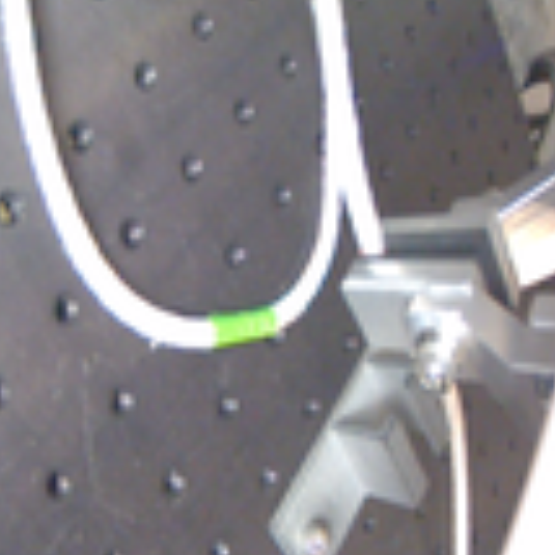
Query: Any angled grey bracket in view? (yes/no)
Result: yes
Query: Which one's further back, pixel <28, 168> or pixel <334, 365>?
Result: pixel <334, 365>
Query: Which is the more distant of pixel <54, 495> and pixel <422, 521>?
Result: pixel <422, 521>
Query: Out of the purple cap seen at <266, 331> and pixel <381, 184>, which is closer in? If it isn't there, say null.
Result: null
